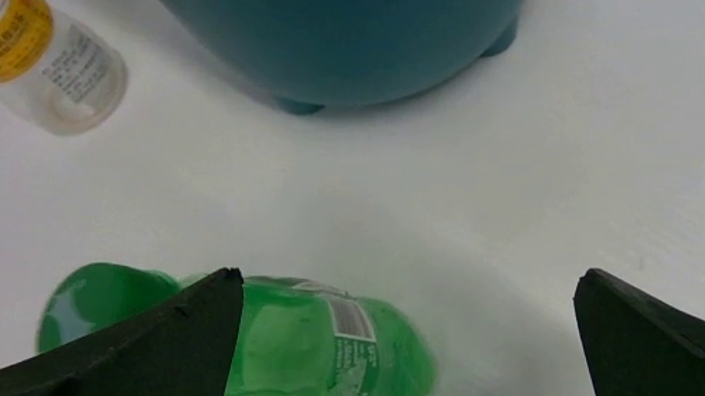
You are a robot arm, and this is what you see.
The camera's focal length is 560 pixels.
**Question:** The orange bottle at (26, 43) sits on which side of the fingers, left or right?
**Answer:** left

**Question:** How far is it, along the gripper's heading, from the fingertips to the orange bottle at (26, 43)? Answer in cm. Digits only.
**Answer:** 17

